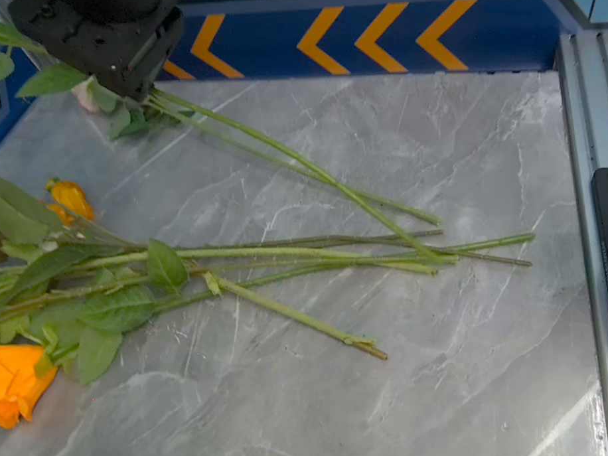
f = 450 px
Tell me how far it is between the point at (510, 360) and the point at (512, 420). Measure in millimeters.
42
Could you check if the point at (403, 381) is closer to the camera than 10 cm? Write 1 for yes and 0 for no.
0
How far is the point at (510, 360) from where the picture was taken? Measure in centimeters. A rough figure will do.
32
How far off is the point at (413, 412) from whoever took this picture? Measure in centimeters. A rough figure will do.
32
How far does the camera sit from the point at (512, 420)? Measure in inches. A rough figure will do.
12
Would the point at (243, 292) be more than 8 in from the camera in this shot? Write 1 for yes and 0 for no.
1
